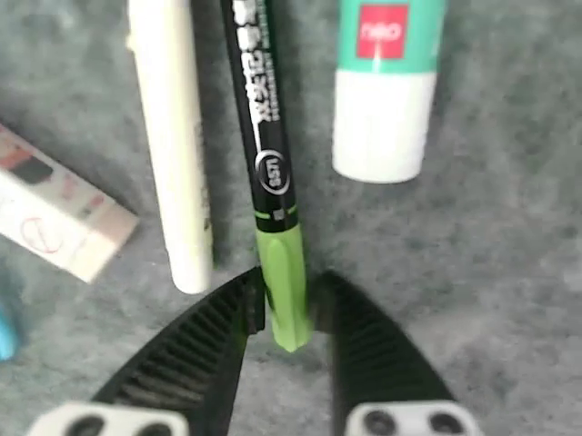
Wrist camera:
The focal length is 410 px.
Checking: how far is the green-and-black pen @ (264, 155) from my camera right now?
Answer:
9.4 cm.
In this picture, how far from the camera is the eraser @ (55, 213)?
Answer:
That's 9.4 cm.
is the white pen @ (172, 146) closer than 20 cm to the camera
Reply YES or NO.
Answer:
YES
